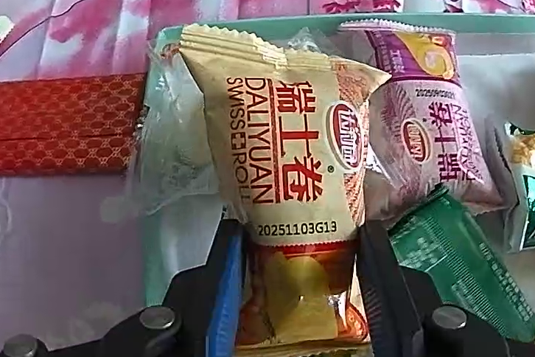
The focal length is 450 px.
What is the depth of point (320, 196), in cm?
11.4
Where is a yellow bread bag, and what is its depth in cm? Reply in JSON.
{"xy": [284, 114], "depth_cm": 12.0}
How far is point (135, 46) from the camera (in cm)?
23.6
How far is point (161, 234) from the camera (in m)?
0.167
